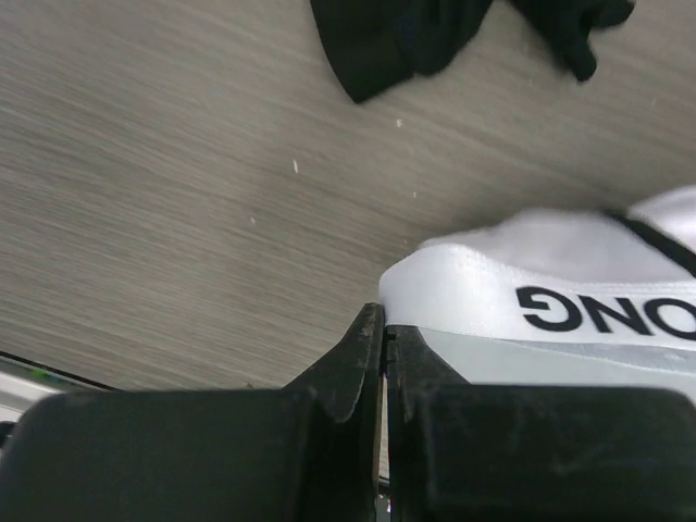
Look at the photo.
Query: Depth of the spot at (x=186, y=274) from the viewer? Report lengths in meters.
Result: approximately 0.298 m
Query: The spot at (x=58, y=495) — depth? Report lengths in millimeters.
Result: approximately 32 mm
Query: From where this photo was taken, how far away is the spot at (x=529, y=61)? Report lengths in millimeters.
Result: approximately 290 mm
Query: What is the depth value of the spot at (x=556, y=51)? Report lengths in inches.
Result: approximately 10.4 in
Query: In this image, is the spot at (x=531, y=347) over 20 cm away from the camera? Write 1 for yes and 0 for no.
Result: 0
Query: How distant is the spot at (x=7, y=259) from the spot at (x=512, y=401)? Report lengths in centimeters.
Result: approximately 34.2 cm
